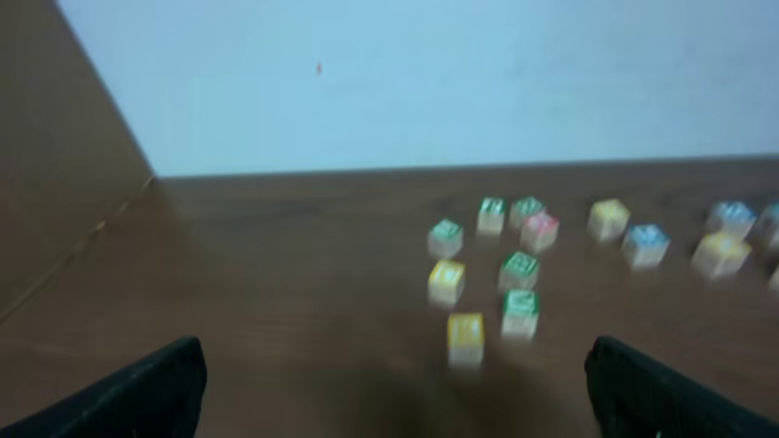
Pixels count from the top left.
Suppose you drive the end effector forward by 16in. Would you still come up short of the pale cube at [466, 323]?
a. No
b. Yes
a
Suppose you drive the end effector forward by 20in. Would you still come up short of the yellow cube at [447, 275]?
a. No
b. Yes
a
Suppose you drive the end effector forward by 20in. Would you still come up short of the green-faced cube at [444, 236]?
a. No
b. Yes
a
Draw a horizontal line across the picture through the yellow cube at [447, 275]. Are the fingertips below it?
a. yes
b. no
a
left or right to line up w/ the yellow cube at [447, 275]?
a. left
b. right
b
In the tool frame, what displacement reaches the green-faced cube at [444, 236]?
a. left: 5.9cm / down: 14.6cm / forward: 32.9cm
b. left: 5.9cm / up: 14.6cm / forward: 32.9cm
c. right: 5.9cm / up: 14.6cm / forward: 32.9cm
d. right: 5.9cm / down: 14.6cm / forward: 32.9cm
d
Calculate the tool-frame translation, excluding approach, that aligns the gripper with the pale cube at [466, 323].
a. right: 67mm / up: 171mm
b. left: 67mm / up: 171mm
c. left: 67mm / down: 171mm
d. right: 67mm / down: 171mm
d
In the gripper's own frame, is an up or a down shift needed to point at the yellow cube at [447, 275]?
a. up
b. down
b
